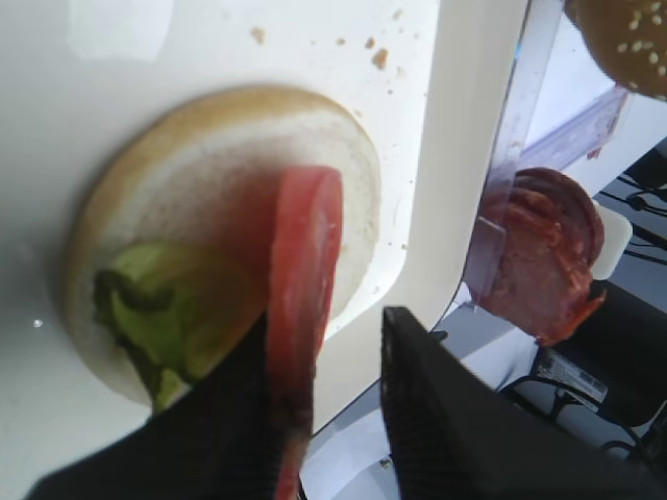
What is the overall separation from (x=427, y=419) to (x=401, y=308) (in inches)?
1.67

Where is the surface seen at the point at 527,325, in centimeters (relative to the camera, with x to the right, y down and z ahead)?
(8.2, 4.3, 21.9)

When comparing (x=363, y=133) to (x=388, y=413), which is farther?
(x=363, y=133)

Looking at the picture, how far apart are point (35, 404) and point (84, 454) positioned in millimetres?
30

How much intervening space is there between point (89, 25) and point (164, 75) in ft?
0.056

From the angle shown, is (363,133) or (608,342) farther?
(608,342)

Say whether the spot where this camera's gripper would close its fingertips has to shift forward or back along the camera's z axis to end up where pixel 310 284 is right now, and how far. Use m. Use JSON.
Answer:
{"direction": "back", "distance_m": 0.022}

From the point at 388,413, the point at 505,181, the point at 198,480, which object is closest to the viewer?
the point at 198,480

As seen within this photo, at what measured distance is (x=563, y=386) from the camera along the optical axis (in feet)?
1.229

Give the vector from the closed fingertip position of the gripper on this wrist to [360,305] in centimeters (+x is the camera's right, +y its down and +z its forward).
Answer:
(1.0, 0.6, 9.8)

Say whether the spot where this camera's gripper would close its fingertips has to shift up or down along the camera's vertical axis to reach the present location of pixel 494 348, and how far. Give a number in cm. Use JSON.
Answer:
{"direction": "down", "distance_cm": 6.4}

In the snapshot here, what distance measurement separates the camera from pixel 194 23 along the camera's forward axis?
0.342 feet

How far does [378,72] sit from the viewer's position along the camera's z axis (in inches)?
5.94

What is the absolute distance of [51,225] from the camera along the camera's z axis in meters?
0.105

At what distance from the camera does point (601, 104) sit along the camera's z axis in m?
0.293

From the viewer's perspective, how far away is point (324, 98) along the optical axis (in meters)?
0.128

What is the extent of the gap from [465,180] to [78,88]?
0.131 meters

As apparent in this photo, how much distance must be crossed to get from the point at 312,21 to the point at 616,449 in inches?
16.96

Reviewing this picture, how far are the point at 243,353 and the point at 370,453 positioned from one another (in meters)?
0.486

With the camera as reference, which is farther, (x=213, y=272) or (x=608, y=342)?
(x=608, y=342)

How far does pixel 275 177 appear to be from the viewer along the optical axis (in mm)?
123

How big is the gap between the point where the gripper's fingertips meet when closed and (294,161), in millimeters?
45

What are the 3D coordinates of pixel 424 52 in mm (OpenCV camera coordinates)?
(28, -54, 161)

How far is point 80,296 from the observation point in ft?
0.353

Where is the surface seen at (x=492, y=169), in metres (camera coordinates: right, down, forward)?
(0.057, -0.020, 0.184)

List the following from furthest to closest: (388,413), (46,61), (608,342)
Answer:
(608,342) > (388,413) > (46,61)

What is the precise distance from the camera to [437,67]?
167 mm
